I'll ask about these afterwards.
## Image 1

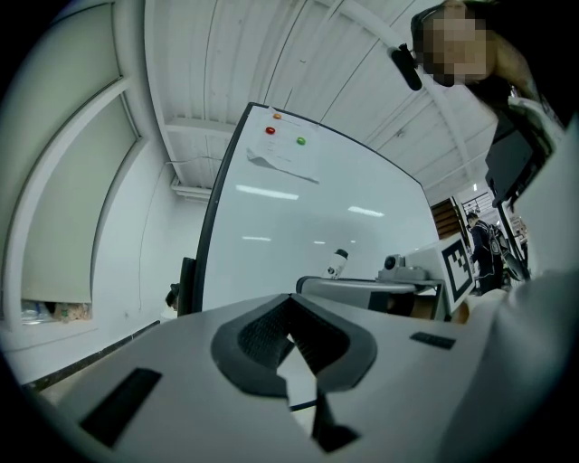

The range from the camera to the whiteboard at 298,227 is 28.2 cm.
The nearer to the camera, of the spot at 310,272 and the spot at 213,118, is the spot at 310,272.
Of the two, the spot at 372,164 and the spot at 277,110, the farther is the spot at 372,164.
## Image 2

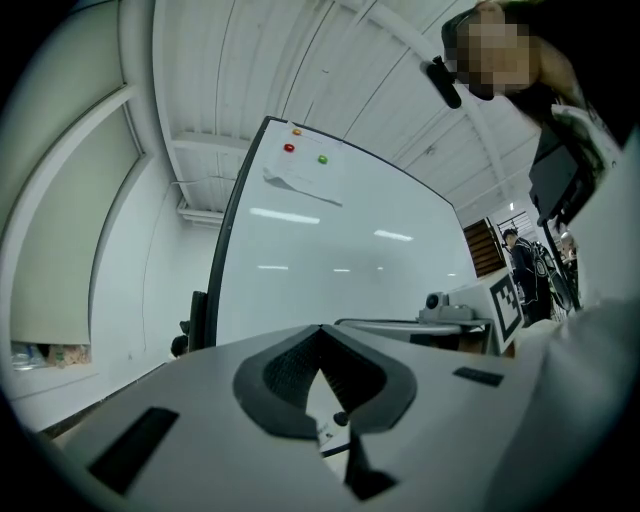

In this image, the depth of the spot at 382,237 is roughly 36.7 cm.
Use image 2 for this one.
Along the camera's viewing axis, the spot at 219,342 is 17.2 cm out.
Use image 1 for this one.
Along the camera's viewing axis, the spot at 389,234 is 38.9 cm out.
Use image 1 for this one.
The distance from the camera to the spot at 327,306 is 8.3 cm.
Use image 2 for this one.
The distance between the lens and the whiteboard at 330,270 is 28.0 cm.
